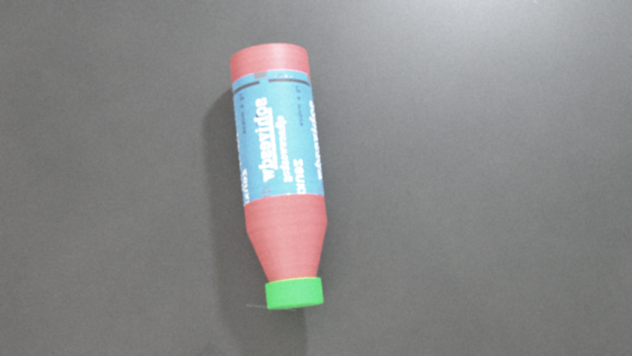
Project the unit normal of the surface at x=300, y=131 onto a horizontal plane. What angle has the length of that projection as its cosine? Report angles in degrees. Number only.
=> 52
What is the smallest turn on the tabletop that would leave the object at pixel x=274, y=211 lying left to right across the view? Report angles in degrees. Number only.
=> 83
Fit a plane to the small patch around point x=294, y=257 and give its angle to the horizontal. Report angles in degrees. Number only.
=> 21
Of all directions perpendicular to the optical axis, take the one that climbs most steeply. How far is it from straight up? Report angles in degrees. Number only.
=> 78
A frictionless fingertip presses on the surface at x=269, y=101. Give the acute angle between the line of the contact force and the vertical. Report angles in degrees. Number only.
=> 4
